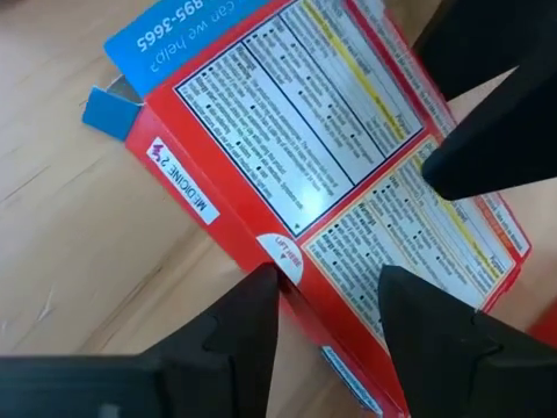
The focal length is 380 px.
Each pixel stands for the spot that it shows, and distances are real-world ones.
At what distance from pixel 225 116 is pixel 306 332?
0.224 ft

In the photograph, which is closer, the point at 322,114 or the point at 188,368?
the point at 188,368

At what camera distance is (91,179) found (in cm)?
10.8

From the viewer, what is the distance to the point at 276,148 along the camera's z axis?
10.1 cm

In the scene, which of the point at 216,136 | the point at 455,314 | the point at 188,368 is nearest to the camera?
the point at 188,368

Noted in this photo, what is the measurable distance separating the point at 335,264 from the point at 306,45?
2.39 inches

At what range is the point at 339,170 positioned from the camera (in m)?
0.10

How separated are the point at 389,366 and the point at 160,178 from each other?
0.09 m

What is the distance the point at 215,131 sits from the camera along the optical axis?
98 millimetres

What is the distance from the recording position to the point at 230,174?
9.8 cm

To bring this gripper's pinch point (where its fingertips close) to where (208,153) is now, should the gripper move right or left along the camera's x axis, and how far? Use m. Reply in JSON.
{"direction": "left", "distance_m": 0.033}

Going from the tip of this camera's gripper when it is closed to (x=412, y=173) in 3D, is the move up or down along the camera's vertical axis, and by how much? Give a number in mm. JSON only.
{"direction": "up", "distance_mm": 31}

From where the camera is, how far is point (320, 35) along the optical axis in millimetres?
104

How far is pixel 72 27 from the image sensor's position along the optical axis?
0.12 meters

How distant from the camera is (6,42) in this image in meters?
0.11

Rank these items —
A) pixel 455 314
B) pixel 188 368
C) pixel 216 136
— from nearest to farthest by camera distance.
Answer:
pixel 188 368
pixel 455 314
pixel 216 136

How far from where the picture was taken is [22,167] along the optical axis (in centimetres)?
10.4

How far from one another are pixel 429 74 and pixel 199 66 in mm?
68

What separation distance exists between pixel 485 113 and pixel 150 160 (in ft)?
0.28

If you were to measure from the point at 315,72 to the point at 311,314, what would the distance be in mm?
67

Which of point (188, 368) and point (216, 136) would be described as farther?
point (216, 136)

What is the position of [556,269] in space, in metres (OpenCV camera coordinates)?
(0.109, 0.024, 0.141)

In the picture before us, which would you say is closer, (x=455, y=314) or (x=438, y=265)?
(x=455, y=314)

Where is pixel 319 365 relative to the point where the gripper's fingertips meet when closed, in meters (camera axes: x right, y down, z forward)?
(-0.002, 0.028, 0.007)

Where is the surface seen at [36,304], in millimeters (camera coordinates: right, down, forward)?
(-62, 25, 98)

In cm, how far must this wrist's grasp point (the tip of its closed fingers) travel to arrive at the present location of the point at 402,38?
7.4

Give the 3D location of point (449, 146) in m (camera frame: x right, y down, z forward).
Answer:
(0.033, -0.012, 0.071)
